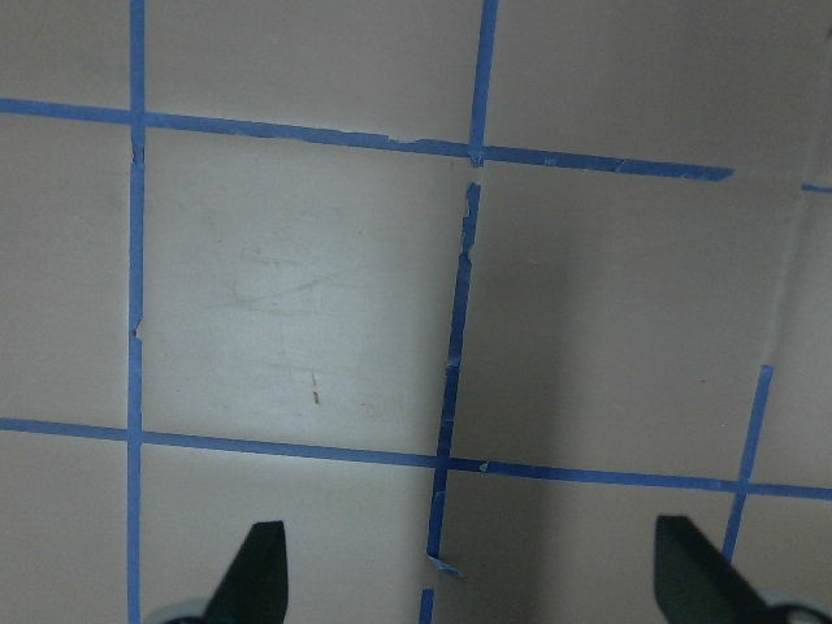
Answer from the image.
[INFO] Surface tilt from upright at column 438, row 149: 90 deg
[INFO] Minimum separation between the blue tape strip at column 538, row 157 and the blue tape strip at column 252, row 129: 13 mm
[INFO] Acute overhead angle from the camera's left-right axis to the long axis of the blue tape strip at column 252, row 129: 5 deg
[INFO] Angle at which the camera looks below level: 79 deg
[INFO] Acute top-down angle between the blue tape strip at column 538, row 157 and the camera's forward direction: 85 deg
